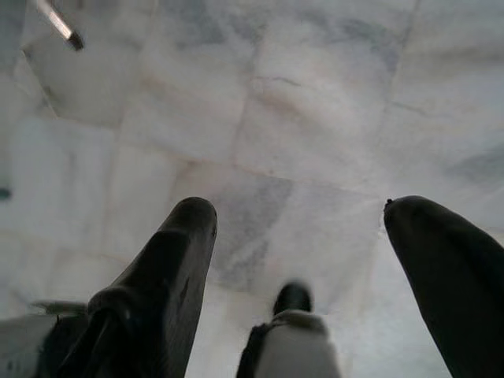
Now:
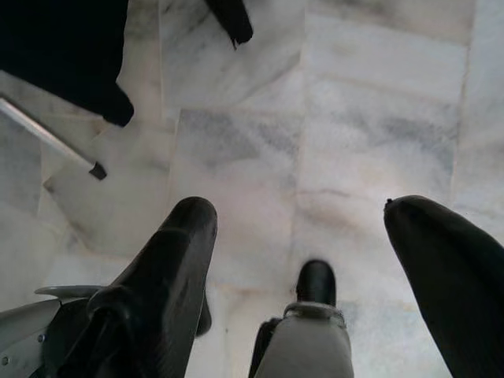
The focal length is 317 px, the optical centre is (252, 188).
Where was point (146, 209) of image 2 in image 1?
[114, 81]
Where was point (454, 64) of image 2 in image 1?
out of view
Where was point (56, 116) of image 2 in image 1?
out of view
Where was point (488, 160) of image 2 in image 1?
[429, 65]
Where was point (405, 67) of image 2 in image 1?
out of view
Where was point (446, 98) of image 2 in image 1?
[401, 7]
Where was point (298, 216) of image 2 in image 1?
[251, 98]
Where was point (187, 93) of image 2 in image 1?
out of view
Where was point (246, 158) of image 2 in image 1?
[213, 43]
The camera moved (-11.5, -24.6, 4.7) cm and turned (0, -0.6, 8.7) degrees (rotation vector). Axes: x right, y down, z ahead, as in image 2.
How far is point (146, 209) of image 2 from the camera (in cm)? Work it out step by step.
Match in image 1: (114, 81)
Lens distortion: small
Corrected for the turn = (114, 81) rotated by (0, 0.6, -8.7) degrees = (103, 103)
Disparity in y = 103 - 209 = -106 px
Pixels from centre = 103 - 188 = -85 px
Depth = (focal length · move down - pixels from centre · move ahead) / disparity = (317 · (-24.6) - (-85) · 4.7) / (-106) = (-7798.2 - (-399.5)) / (-106) = -7398.7 / (-106) = 69.8 cm
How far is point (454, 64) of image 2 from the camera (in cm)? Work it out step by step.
Match in image 1: out of view, so can't triangulate
Depth ≈ 60.2 cm
